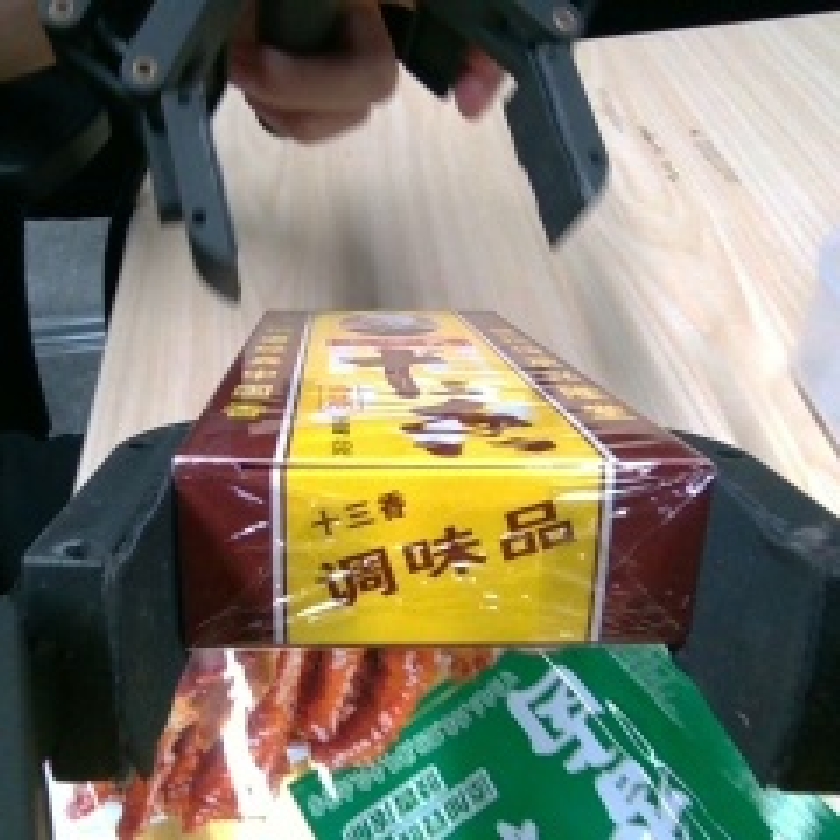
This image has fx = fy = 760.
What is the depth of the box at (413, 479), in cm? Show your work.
Real size ≈ 5.2 cm
Edge pixels: (176, 479), (712, 479)
Size in the image = 712 − 176 = 536 px
Depth = focal length × real size ÷ size in the image = 760 × 5.2 ÷ 536 = 7.4 cm
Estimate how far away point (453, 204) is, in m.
0.36
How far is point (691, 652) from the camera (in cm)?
8.3
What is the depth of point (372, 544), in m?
0.07
